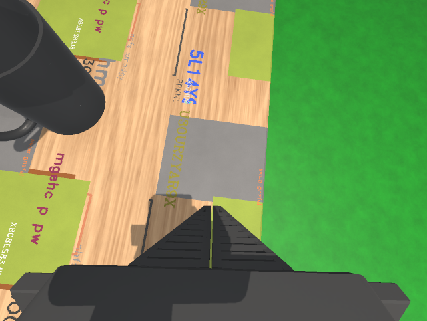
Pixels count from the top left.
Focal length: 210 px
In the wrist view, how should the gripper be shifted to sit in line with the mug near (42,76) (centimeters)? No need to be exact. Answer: left by 14 cm; up by 6 cm
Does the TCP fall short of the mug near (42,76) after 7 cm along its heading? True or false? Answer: true
